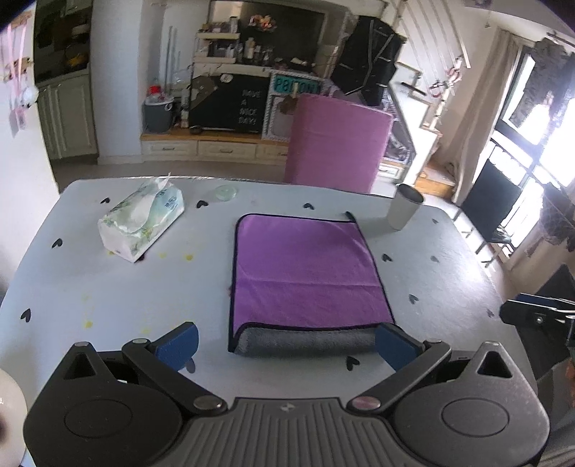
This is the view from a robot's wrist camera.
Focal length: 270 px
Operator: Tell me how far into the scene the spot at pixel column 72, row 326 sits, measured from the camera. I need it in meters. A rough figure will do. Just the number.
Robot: 0.33
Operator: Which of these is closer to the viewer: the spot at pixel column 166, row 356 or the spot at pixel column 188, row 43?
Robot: spot at pixel column 166, row 356
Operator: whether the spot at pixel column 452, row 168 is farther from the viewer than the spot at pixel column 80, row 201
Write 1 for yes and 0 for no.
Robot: 1
